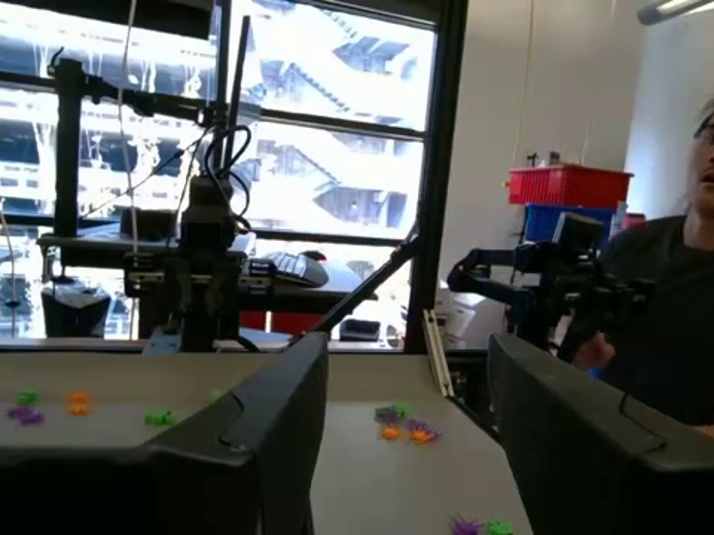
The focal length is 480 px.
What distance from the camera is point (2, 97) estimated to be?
2.84 meters

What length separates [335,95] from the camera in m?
3.25

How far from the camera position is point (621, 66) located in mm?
3049

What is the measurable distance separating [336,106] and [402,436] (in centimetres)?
296.8

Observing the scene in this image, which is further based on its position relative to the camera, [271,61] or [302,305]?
[271,61]

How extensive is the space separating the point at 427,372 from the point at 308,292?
46.5 centimetres

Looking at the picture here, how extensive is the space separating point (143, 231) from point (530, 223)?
2.17 metres

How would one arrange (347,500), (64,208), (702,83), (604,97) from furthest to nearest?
(604,97), (702,83), (64,208), (347,500)

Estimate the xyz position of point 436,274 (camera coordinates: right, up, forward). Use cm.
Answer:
(13.5, -1.1, 82.3)

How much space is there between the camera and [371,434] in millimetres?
599

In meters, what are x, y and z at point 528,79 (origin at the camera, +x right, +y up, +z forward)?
(1.054, 1.155, 2.970)

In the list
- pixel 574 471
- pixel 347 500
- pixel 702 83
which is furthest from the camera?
pixel 702 83

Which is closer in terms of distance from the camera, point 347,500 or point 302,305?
point 347,500

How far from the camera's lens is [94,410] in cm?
58.6

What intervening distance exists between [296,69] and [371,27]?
0.58 meters

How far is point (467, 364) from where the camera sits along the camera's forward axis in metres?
0.86

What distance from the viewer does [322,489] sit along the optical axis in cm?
47.4

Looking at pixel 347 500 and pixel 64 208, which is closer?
pixel 347 500

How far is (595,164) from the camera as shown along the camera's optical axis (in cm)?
311.3

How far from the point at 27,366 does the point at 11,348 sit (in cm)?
5.8

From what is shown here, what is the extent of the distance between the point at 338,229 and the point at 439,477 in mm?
2934

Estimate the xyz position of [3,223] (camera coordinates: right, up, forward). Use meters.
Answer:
(-2.163, 0.269, 2.900)

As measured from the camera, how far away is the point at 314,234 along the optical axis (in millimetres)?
3365
